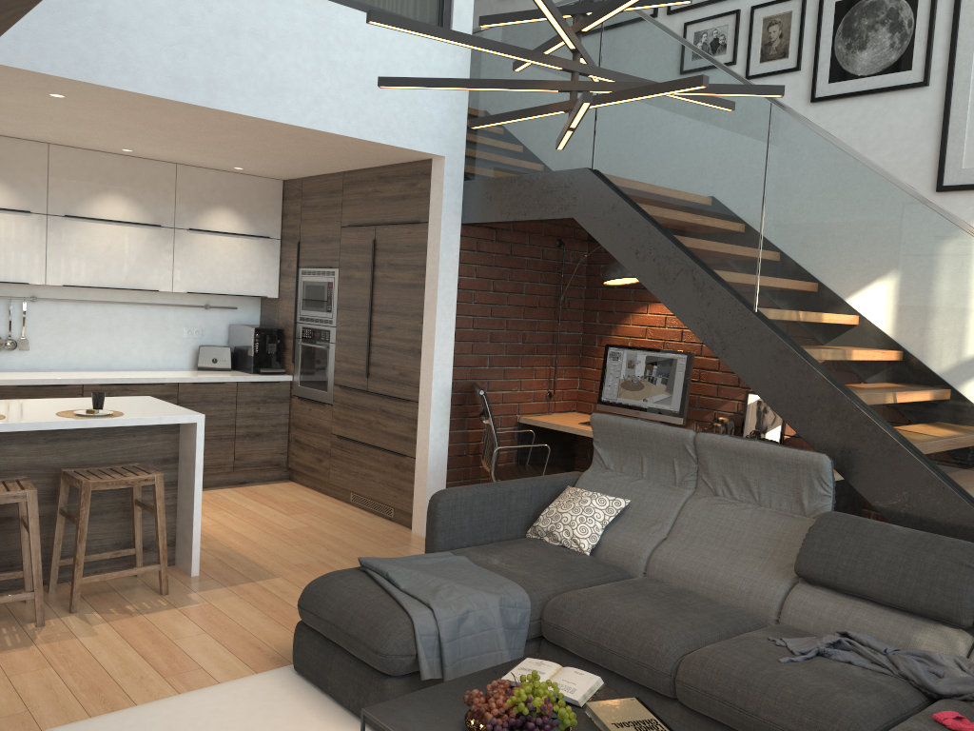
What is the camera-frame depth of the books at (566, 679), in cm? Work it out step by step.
Opposite edges: (502, 677), (603, 683)
Physical size across the line of sight ≈ 31.5 cm
Size in pixels = √((603 - 502)² + (683 - 677)²) = 101 px
Focal length ≈ 840 px
Depth = focal length · physical size / size in pixels = 840 · 31.5 / 101 = 262.0 cm
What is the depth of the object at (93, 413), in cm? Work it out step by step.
Opposite edges: (73, 412), (113, 412)
Physical size across the line of sight ≈ 19.6 cm
Size in pixels = 113 - 73 = 40 px
Depth = focal length · physical size / size in pixels = 840 · 19.6 / 40 = 411.6 cm
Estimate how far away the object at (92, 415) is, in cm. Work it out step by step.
Opposite edges: (56, 414), (123, 414)
Physical size across the line of sight ≈ 32.6 cm
Size in pixels = 123 - 56 = 67 px
Depth = focal length · physical size / size in pixels = 840 · 32.6 / 67 = 408.7 cm
